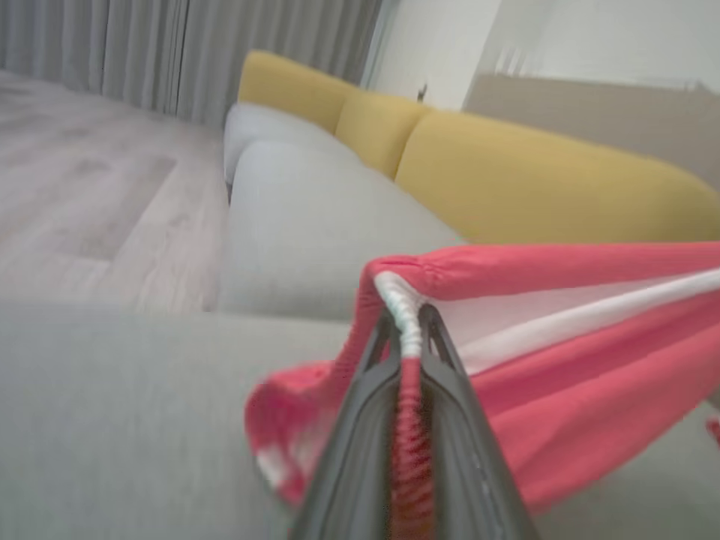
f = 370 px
Q: Okay, the surface at (x=39, y=45) versus the surface at (x=337, y=162): which one's closer to the camera?
A: Going with the surface at (x=337, y=162).
Q: Okay, the surface at (x=134, y=216) versus the surface at (x=469, y=108): which one's closer to the camera?
A: Going with the surface at (x=134, y=216).
Q: Okay, the surface at (x=188, y=53) versus the surface at (x=120, y=495): which one's closer to the camera?
A: Going with the surface at (x=120, y=495).
Q: Estimate the distance that separates the surface at (x=39, y=45) and the surface at (x=337, y=162). Roughly is fine.
A: They're about 2.9 m apart.
Q: I'd like the distance from the camera to the surface at (x=162, y=194). Roughly is fine.
A: Somewhere near 1.6 m.
Q: The surface at (x=120, y=495) to the surface at (x=188, y=53), how far? Roughly is fine.
A: ~3.5 m
